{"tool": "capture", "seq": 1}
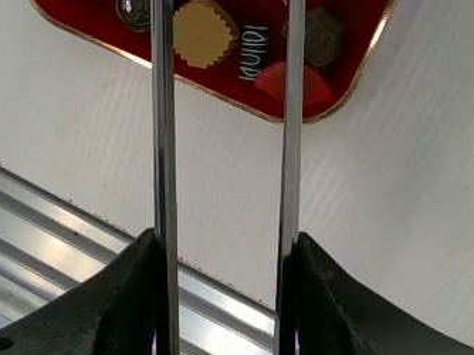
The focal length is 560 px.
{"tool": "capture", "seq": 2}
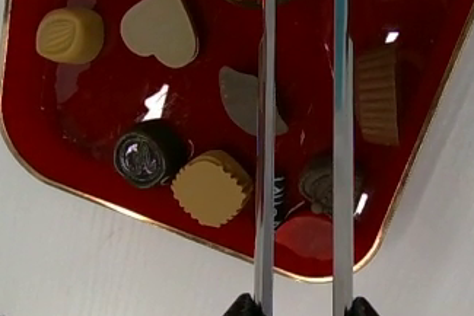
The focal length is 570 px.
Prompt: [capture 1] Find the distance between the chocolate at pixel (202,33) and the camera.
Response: It's roughly 24.0cm from the lens.

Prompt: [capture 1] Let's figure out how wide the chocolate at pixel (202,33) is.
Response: Approximately 2.9cm.

